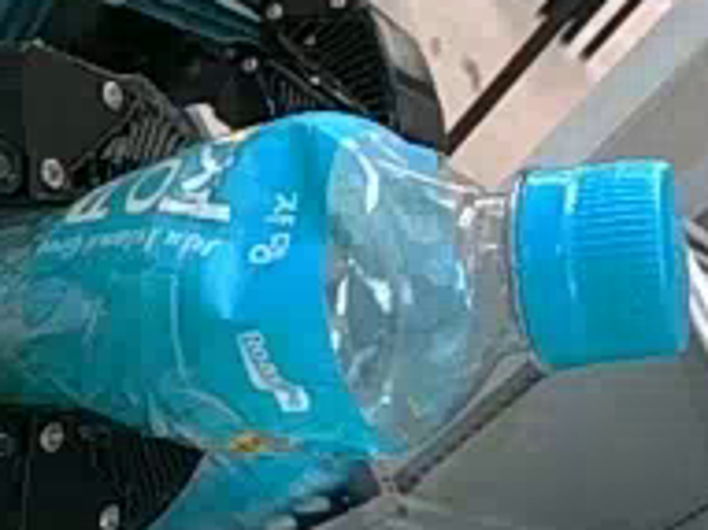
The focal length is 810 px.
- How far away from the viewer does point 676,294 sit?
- Maybe 10.9 cm.
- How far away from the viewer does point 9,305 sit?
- Maybe 14.3 cm.
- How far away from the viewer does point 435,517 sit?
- Maybe 57.4 cm.
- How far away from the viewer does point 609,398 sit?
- Maybe 52.0 cm.
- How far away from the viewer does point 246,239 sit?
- Maybe 11.6 cm.
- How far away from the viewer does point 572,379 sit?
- Maybe 49.8 cm.
